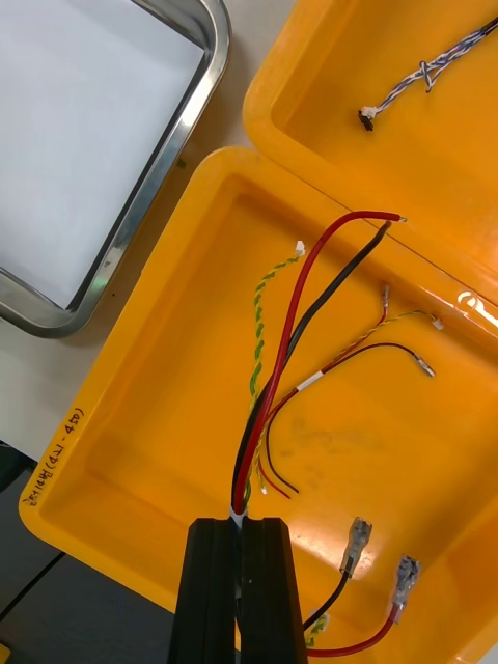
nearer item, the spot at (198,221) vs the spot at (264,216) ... The spot at (198,221)
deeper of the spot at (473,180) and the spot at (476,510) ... The spot at (476,510)
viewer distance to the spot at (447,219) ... 28.5 cm
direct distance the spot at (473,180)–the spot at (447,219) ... 3.0 cm
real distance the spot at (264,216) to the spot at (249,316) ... 7.5 cm
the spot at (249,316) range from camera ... 31.3 cm
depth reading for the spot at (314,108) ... 27.5 cm
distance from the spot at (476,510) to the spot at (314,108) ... 33.8 cm
